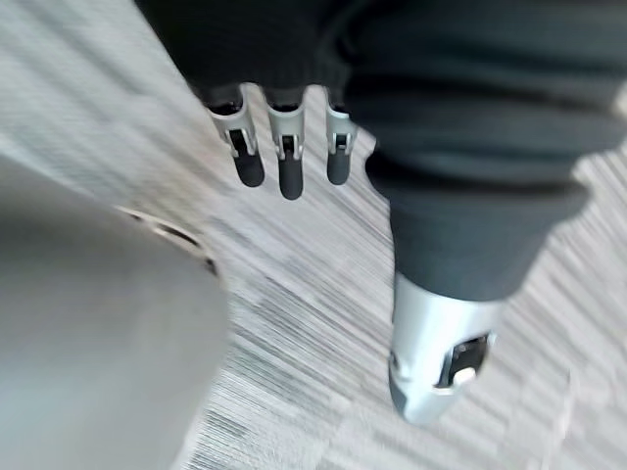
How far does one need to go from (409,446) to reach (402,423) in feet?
0.204

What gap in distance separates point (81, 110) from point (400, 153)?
63.1 centimetres

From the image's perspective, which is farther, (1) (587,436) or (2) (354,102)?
(1) (587,436)

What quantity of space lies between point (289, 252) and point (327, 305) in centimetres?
14.5

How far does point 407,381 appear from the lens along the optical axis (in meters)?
0.105

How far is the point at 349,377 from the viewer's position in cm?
65.9

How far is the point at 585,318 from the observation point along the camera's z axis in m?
0.908

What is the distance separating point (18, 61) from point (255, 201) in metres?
0.428

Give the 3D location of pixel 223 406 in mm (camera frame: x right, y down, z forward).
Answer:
(-187, 310, 564)

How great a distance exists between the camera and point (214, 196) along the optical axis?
564 millimetres

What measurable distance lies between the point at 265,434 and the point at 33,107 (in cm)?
69.9

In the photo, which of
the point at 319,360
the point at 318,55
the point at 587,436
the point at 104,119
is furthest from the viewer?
the point at 587,436

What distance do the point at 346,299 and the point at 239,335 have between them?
0.776ft

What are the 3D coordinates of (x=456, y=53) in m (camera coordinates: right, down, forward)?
(0.021, -0.030, 0.048)

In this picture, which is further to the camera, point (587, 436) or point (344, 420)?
point (587, 436)

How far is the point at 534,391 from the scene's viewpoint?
817 millimetres

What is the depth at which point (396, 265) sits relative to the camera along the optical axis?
0.296 ft

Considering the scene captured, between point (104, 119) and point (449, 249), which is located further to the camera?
point (104, 119)

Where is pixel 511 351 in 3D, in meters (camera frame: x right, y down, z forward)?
(0.501, 0.286, 0.790)

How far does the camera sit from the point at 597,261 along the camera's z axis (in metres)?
0.930

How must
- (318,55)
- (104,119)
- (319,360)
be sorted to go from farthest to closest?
(319,360), (104,119), (318,55)

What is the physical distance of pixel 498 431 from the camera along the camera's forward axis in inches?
30.61

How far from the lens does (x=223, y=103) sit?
0.395ft
